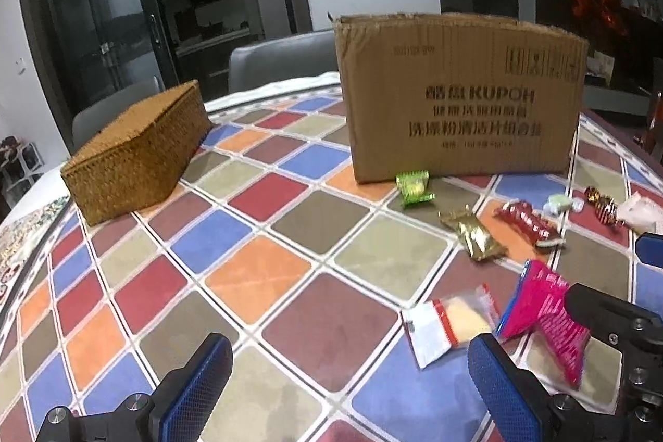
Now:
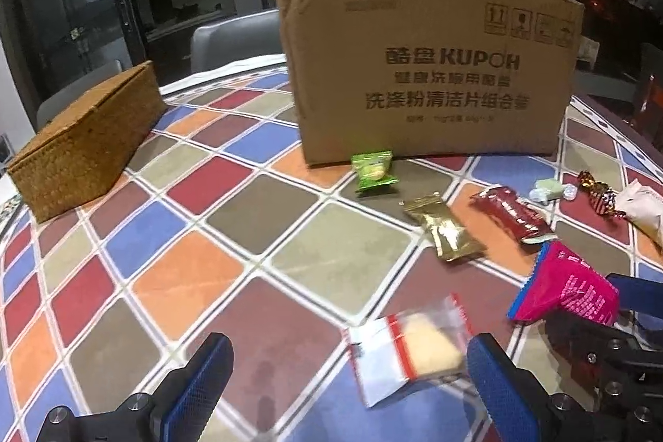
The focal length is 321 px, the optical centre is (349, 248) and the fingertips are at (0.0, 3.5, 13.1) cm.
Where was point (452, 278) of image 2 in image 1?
[481, 273]
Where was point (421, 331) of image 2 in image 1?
[459, 310]
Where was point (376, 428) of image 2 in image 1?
[426, 385]
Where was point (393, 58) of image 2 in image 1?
[432, 94]
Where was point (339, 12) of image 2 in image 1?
[388, 55]
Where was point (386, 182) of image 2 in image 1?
[425, 198]
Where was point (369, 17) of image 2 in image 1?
[412, 60]
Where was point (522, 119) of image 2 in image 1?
[537, 144]
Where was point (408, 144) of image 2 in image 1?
[442, 165]
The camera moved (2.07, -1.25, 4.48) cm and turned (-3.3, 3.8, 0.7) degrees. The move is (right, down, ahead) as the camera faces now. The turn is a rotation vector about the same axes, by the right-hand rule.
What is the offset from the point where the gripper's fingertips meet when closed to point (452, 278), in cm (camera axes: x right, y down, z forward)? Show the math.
Match in image 1: (481, 273)
Lens distortion: small
Without the rotation = (481, 273) rotated by (3.3, -3.8, -0.7) degrees = (457, 253)
Shift in y = 253 - 278 = -25 px
Pixels from centre = 253 - 248 = 5 px
Depth = (focal length * move down - pixels from centre * move ahead) / shift = (321 * (-1.25) - 5 * 4.48) / (-25) = (-401.25 - 22.4) / (-25) = -423.65 / (-25) = 16.9 cm
Right of the camera ~ 5.6 cm
Down from the camera ~ 1.6 cm
From the fingertips = (right, down, depth) - fingertips = (5.6, 1.6, 16.9) - (0.0, 3.5, 13.1) = (5.6, -1.9, 3.8) cm
Is that point where the fingertips would close? no
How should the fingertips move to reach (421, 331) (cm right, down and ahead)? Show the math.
Match in image 1: (459, 310)
Lens distortion: small
Without the rotation = (459, 310) rotated by (3.3, -3.8, -0.7) degrees = (435, 289)
Shift in y = 289 - 331 = -42 px
Pixels from centre = 289 - 248 = 41 px
Depth = (focal length * move down - pixels from centre * move ahead) / shift = (321 * (-1.25) - 41 * 4.48) / (-42) = (-401.25 - 183.68) / (-42) = -584.93 / (-42) = 13.9 cm
Right of the camera = (x - centre x) * depth / focal length = (421 - 349) * 13.9 / 321 = 3.1 cm
Down from the camera = (y - centre y) * depth / focal length = (331 - 248) * 13.9 / 321 = 3.6 cm
From the fingertips = (right, down, depth) - fingertips = (3.1, 3.6, 13.9) - (0.0, 3.5, 13.1) = (3.1, 0.1, 0.8) cm
Is that point where the fingertips would close? maybe
